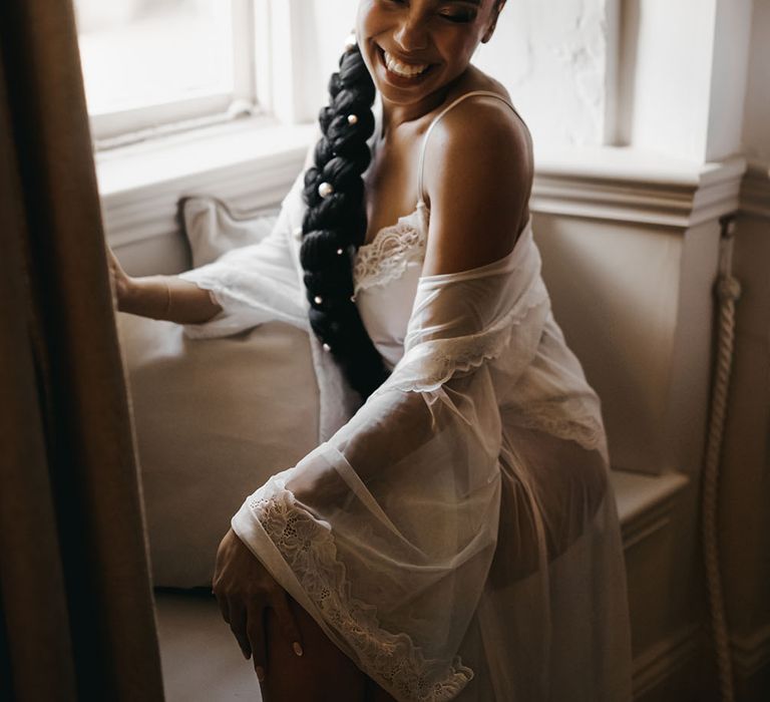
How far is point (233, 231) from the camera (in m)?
1.949
